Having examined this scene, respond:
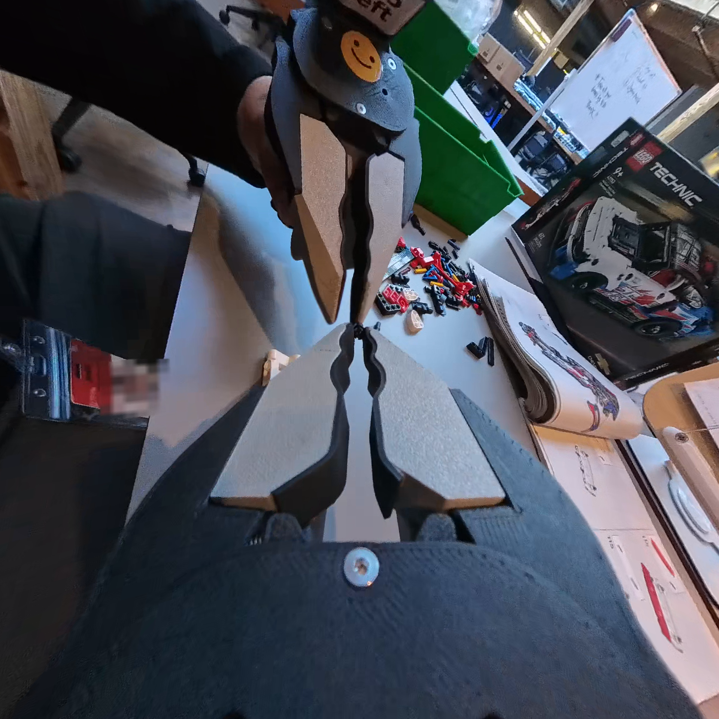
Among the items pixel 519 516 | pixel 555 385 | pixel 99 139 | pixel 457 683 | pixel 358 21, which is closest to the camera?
pixel 457 683

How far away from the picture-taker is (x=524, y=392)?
15.13 inches

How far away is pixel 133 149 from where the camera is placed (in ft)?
3.725

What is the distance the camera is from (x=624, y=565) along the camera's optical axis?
30.9 centimetres

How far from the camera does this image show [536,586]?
48mm

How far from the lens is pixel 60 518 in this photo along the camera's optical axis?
0.172 meters

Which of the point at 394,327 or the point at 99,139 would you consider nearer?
the point at 394,327

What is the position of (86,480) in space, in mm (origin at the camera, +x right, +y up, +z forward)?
(-164, -73, 182)

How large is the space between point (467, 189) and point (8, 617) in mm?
624

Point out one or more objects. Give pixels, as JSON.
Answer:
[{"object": "small black pin", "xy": [357, 331]}]

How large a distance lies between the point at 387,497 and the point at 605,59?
3.650 m

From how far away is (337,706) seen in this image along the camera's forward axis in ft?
0.121

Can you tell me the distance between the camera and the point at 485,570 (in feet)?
0.162

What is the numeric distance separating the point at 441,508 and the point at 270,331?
19.4 centimetres

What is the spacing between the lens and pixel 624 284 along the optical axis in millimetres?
527

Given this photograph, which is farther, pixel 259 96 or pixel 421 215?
pixel 421 215

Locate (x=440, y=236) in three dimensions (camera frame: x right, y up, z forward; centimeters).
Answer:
(13.1, 19.9, 49.0)

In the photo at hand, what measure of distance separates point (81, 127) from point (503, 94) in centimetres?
312.8
